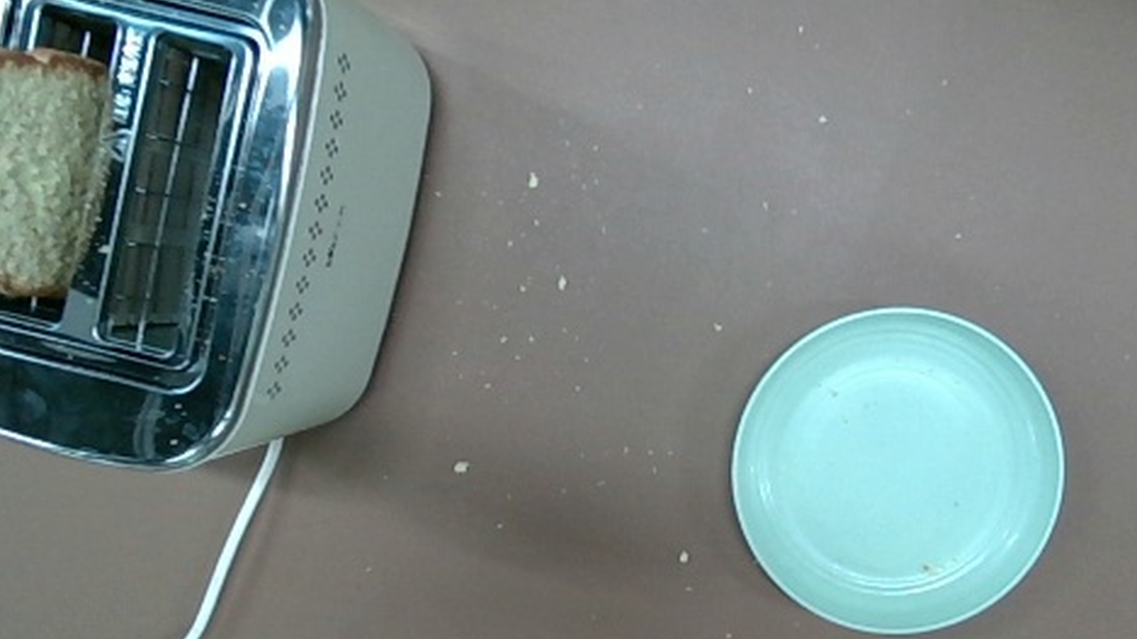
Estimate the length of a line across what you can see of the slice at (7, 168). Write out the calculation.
Real size ~ 10.0 cm
Opposite edges: (7, 49), (7, 292)
Size in the image = 292 - 49 = 243 px
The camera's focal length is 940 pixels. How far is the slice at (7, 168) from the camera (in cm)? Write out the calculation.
Depth = focal length * real size / size in the image = 940 * 10.0 / 243 = 38.7 cm
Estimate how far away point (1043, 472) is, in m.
0.57
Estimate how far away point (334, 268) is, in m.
0.47
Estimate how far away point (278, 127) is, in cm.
40.5
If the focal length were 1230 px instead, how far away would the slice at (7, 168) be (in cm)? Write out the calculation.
Depth = focal length * real size / size in the image = 1230 * 10.0 / 243 = 50.6 cm
